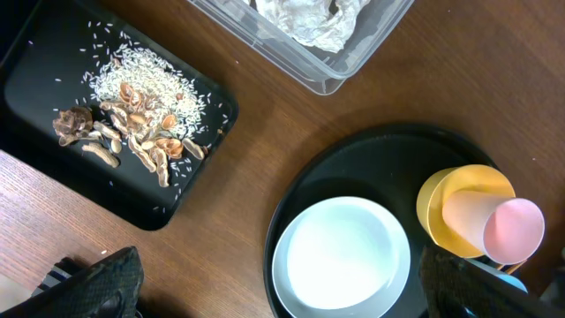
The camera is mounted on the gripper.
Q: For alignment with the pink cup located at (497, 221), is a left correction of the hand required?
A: no
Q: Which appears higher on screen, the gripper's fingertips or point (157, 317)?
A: the gripper's fingertips
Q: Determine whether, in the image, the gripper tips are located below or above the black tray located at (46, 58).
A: below
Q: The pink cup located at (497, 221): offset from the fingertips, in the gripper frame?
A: right 23.8cm; down 12.8cm; forward 18.3cm
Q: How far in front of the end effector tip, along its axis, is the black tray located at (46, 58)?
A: 27.4cm
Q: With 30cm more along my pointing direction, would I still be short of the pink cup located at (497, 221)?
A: no
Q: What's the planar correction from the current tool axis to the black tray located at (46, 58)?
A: left 27.4cm; up 3.3cm
